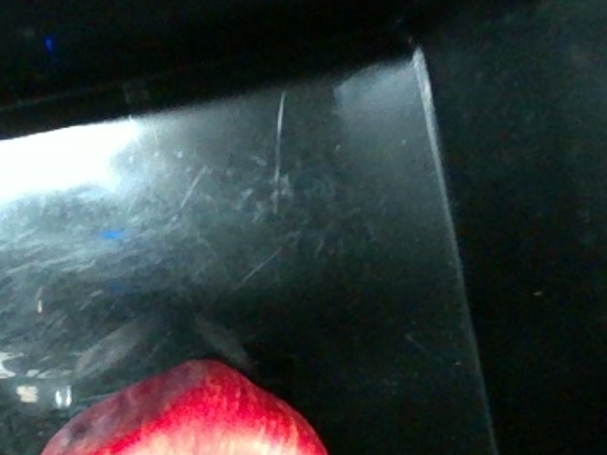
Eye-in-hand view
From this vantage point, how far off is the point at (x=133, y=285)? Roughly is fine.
177 millimetres.

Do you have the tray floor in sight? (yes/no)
Yes.

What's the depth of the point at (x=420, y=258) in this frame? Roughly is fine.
200 millimetres.

